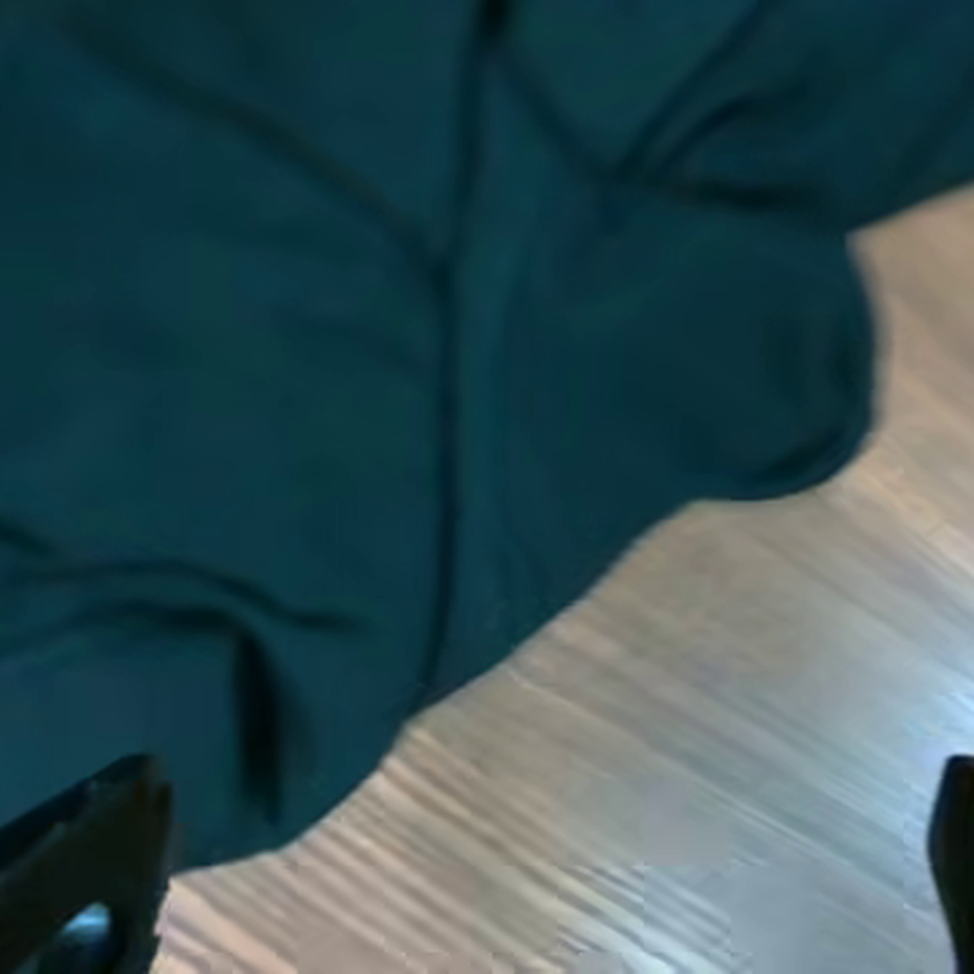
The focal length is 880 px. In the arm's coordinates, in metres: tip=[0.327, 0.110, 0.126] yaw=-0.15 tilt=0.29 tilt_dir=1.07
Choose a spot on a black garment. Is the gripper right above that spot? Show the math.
Black garment: pixel (234, 353)
Spot straight below the gripper: (503, 534)
Offset right in the image ≈ -0.060 m
Offset up in the image ≈ 0.043 m
Image right, in the arm's axes = (cos(yaw), sin(yaw)) = (cos(-0.15), sin(-0.15)) = (0.989, -0.149)
Image up, in the arm's axes = (-sin(yaw), cos(yaw)) = (0.149, 0.989)
Move = offset right * image right + offset up * image up = -0.060 * (0.989, -0.149) + 0.043 * (0.149, 0.989) = (-0.053, 0.051) m
Target = tip + move = (0.327, 0.110) + (-0.053, 0.051) = (0.274, 0.161) m
Distance to move = sqrt((-0.053)^2 + 0.051^2) = 0.074 m
Lined up (within 0.02 m)? 0.074 >= 0.02, so no
